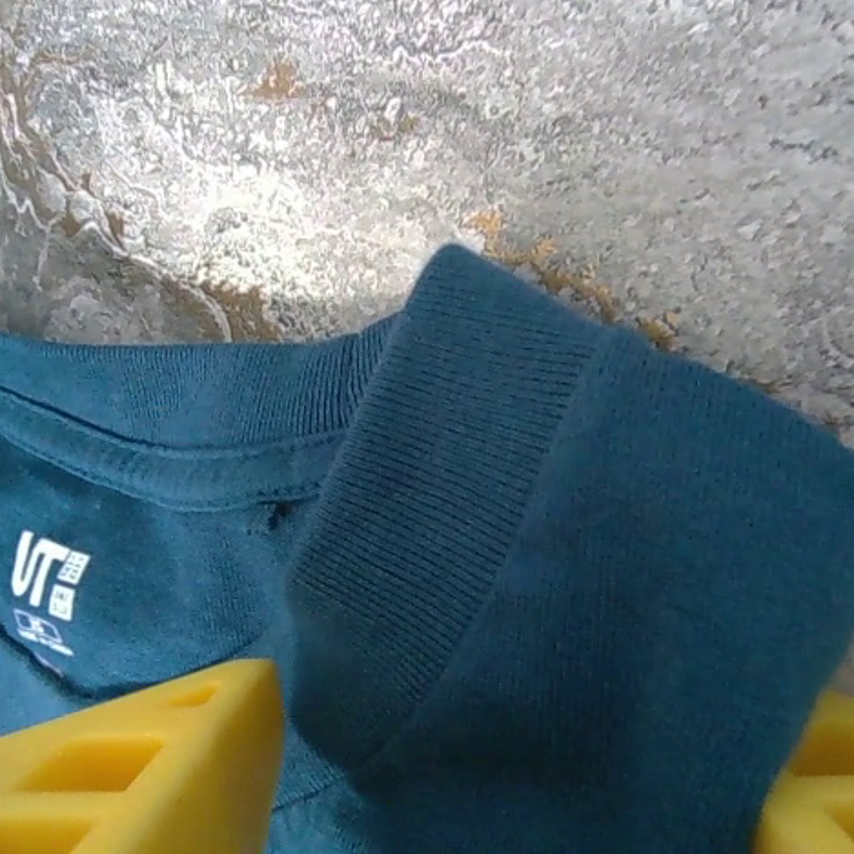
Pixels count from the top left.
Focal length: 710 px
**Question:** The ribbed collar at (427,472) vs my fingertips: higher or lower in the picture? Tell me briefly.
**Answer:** In the picture, the ribbed collar at (427,472) appears higher than the fingertips.

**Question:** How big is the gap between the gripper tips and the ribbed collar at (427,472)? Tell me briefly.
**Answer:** Looks like 3.1 cm.

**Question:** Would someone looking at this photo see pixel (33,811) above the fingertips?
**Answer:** No.

